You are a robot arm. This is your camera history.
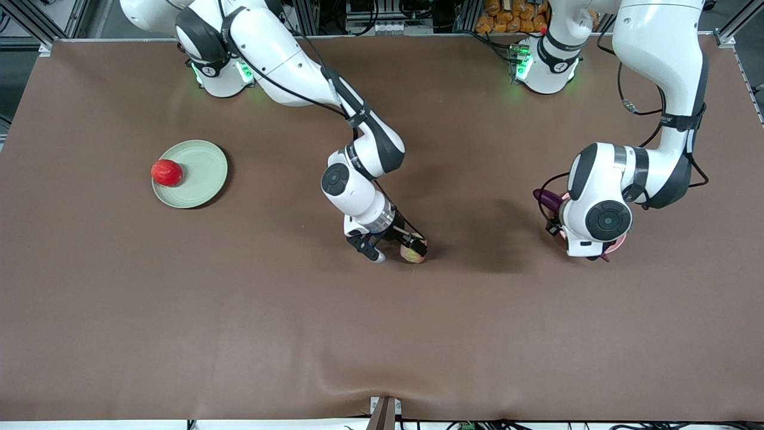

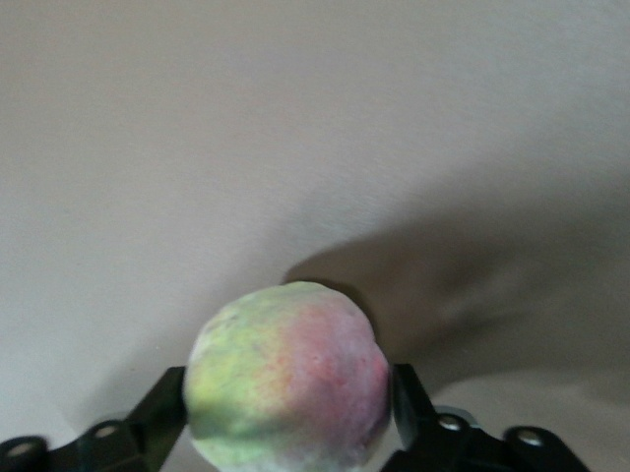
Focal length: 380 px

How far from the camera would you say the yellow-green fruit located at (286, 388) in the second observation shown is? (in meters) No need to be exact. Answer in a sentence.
The yellow-green fruit located at (286, 388) in the second observation shown sits 0.12 meters from the camera.
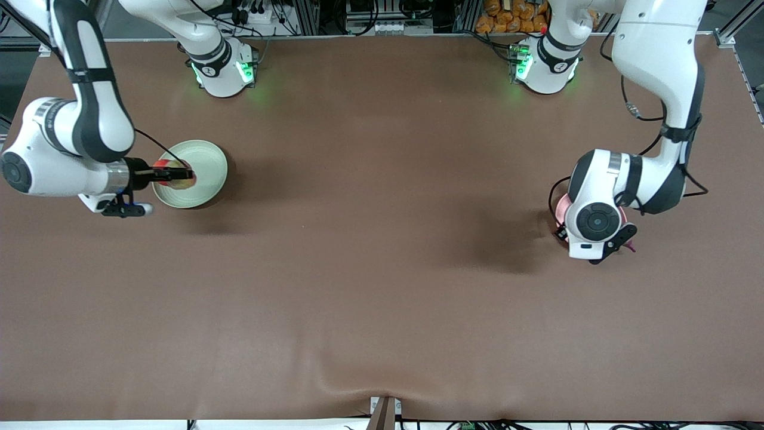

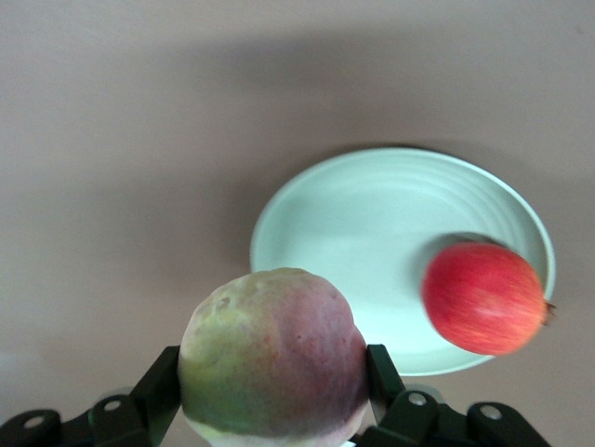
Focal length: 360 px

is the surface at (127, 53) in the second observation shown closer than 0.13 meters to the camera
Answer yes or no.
no
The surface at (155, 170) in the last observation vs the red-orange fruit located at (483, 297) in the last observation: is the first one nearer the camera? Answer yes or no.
no
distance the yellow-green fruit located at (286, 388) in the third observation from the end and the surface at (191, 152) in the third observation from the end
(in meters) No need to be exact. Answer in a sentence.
The distance of the yellow-green fruit located at (286, 388) in the third observation from the end from the surface at (191, 152) in the third observation from the end is about 0.12 meters.
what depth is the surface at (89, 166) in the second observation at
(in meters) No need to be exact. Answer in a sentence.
Seen from the camera, the surface at (89, 166) in the second observation lies at a depth of 0.23 meters.
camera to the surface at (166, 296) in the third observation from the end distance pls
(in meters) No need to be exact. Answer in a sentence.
In camera coordinates, the surface at (166, 296) in the third observation from the end has a depth of 0.22 meters.
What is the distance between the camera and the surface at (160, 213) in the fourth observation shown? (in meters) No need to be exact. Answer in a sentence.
In camera coordinates, the surface at (160, 213) in the fourth observation shown has a depth of 0.33 meters.
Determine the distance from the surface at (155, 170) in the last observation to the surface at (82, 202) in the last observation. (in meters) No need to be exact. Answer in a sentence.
The 3D distance between the surface at (155, 170) in the last observation and the surface at (82, 202) in the last observation comes to 0.10 meters.
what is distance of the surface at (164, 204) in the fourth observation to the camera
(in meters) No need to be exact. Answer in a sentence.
The range from the camera to the surface at (164, 204) in the fourth observation is 0.32 meters.
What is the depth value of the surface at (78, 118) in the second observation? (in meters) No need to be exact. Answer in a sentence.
Seen from the camera, the surface at (78, 118) in the second observation lies at a depth of 0.22 meters.
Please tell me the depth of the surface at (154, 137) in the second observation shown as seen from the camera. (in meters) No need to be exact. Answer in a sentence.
In camera coordinates, the surface at (154, 137) in the second observation shown has a depth of 0.19 meters.
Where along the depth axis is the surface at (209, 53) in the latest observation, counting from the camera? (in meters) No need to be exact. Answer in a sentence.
The surface at (209, 53) in the latest observation appears at a camera distance of 0.24 meters.
